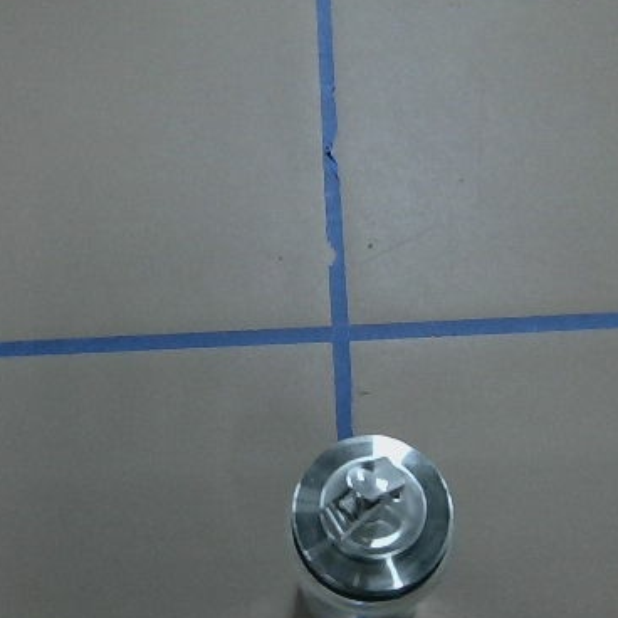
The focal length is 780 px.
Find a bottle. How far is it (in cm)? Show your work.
Location: (371, 506)
Endpoints: (293, 537), (450, 537)
Size in pixels = 450 - 293 = 157 px
Real size ~ 5.0 cm
Depth = focal length * real size / size in pixels = 780 * 5.0 / 157 = 24.8 cm
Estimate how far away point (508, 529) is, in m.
0.408
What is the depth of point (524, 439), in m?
0.425
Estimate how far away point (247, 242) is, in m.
0.475
